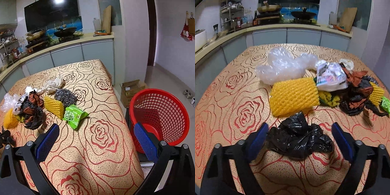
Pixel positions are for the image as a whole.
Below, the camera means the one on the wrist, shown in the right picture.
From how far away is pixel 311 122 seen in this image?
5.81 inches

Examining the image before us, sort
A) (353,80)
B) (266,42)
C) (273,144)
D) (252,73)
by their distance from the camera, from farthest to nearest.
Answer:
(266,42)
(252,73)
(353,80)
(273,144)

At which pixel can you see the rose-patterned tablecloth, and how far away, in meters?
(224, 114), 0.150 meters

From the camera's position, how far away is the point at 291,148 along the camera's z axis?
9.1 cm

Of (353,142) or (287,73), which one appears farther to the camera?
(287,73)

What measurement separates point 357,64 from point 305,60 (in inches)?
12.54

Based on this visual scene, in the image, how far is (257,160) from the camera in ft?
0.332

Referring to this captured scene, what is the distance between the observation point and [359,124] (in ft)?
0.456

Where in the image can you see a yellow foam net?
(293, 97)

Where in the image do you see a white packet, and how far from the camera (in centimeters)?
(331, 77), 14.0 centimeters

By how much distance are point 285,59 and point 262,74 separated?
0.051 metres

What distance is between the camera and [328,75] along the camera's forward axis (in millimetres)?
146

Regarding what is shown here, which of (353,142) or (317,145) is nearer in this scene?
(353,142)

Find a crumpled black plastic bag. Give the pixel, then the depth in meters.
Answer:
(298, 139), 0.097 meters

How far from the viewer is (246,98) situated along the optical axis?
0.180m

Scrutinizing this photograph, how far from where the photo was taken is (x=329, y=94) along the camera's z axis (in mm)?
153

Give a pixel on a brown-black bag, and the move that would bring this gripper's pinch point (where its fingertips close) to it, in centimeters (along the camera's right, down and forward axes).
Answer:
[356,96], offset (10.6, -4.1, 0.9)

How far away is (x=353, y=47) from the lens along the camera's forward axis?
30.59 inches

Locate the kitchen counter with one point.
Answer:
[284,26]

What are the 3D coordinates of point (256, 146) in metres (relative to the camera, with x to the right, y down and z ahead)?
(-0.036, 0.047, 0.076)

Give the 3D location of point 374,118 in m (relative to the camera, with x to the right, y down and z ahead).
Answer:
(0.187, 0.048, 0.144)

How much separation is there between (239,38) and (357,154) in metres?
0.974

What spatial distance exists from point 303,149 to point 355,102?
0.419 ft
